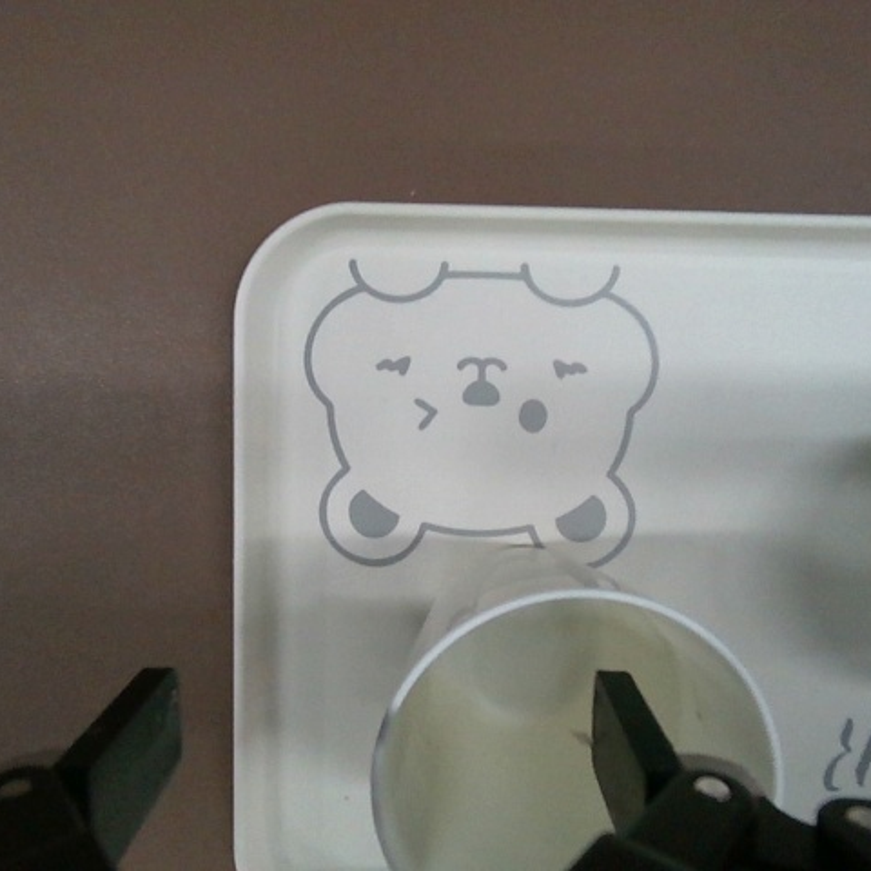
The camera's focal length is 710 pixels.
The side of the gripper that the tray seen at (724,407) is on is the right.
Projected onto the approach axis, the distance from the fingertips to the tray comes to 5.0 cm.
